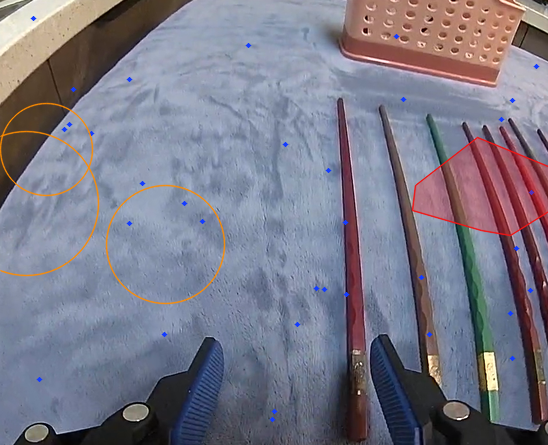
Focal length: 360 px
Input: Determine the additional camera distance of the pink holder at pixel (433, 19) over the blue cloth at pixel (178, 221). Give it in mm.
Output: 89 millimetres
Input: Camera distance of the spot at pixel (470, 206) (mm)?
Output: 209 millimetres
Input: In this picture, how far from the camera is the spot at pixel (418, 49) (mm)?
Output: 310 millimetres
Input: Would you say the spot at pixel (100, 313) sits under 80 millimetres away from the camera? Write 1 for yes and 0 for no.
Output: 0
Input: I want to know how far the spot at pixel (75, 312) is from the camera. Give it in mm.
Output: 155 millimetres
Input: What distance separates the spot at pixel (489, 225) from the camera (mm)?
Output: 200 millimetres
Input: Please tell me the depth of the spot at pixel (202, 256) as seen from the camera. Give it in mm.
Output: 178 millimetres
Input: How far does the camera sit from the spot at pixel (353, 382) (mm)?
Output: 138 millimetres
